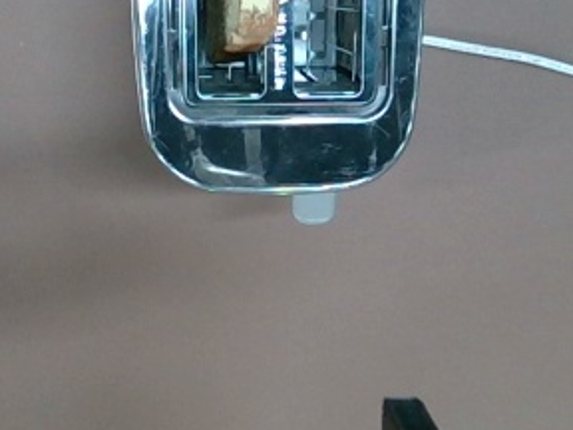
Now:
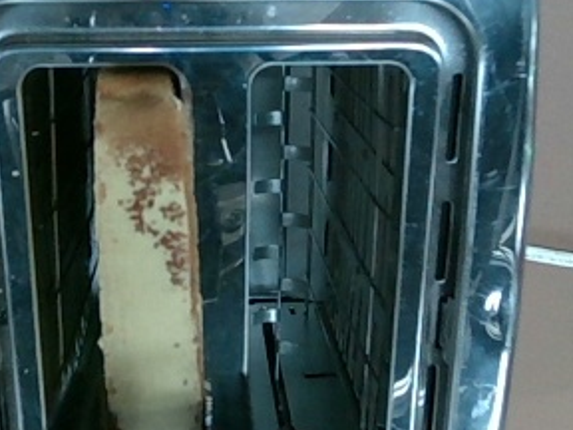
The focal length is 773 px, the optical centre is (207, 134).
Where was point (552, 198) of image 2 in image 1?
[481, 10]
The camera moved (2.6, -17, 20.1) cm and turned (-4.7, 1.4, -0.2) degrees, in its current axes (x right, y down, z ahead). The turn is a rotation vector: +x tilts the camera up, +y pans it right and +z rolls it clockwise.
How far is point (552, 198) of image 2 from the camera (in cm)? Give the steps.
Same point in image 1: (481, 10)
Lens distortion: small
Corrected for the turn = (481, 10) rotated by (4.7, -1.4, 0.2) degrees = (465, -54)
Disparity in y = -54 − 198 = -252 px
Pixels from centre = -54 − 134 = -188 px
Depth = (focal length × move down − pixels from centre × move ahead) ÷ disparity = (773 × (-17) − (-188) × 20.1) ÷ (-252) = (-13141 − (-3778.8)) ÷ (-252) = -9362.2 ÷ (-252) = 37.2 cm
